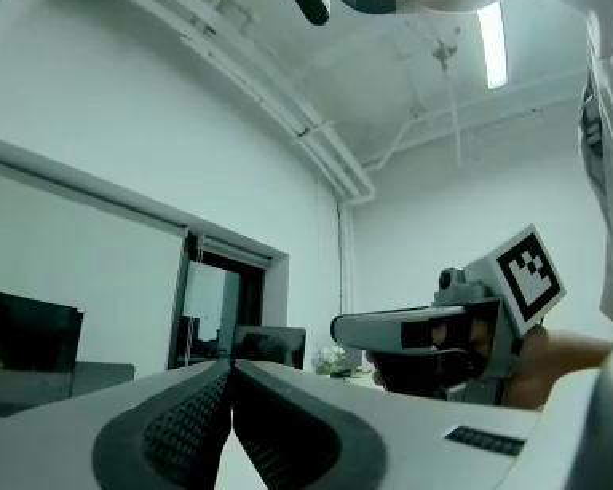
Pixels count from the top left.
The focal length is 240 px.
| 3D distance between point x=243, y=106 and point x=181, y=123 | 2.5 feet |
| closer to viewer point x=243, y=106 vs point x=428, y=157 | Point x=243, y=106 |
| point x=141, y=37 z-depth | 3.4 feet |
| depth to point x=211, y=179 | 4.6 feet |
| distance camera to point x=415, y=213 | 9.5 feet |
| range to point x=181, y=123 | 4.1 feet |
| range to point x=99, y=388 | 2.0 feet |
